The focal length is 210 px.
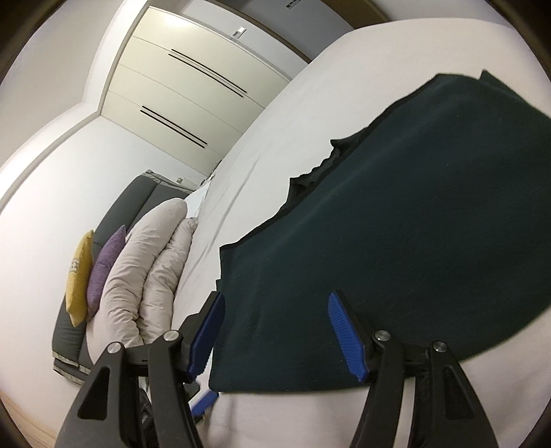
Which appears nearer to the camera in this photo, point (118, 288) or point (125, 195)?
point (118, 288)

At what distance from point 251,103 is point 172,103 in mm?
908

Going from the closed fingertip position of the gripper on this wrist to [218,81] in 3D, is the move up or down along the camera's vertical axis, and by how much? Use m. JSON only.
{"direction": "up", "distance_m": 1.655}

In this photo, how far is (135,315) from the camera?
611 mm

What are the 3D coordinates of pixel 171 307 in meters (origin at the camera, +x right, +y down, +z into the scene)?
(-0.411, 0.269, 0.728)

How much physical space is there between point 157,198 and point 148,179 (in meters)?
0.300

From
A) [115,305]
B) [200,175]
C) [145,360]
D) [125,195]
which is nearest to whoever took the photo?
[145,360]

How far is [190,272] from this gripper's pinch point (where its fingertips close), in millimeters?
685

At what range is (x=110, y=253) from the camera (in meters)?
0.738

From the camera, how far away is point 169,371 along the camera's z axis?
5.5 centimetres

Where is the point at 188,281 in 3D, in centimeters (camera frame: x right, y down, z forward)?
(-31.2, 15.2, 69.9)

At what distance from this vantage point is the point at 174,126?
204.4 centimetres

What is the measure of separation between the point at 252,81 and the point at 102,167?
1.855 metres

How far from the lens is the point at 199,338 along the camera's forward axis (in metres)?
0.078

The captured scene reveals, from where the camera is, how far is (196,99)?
71.68 inches

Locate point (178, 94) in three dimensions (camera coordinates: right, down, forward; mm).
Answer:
(-1061, -1570, 1738)

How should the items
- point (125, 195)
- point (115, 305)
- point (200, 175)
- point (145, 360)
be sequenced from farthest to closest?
point (200, 175) → point (125, 195) → point (115, 305) → point (145, 360)

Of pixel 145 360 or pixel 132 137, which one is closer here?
pixel 145 360

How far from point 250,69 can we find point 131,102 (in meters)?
1.467

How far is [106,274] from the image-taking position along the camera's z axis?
0.679m

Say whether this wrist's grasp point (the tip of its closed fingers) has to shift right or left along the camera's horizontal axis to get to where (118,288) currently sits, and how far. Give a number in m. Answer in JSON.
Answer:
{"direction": "left", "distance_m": 0.565}

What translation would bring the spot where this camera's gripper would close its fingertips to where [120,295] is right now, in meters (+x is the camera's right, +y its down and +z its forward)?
(-0.549, 0.163, 0.452)

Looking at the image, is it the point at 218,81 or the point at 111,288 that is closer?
the point at 111,288

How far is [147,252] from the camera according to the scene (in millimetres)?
766

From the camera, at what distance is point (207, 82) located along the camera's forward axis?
1686 millimetres

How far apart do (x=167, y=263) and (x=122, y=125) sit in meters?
2.411

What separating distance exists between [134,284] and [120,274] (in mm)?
68
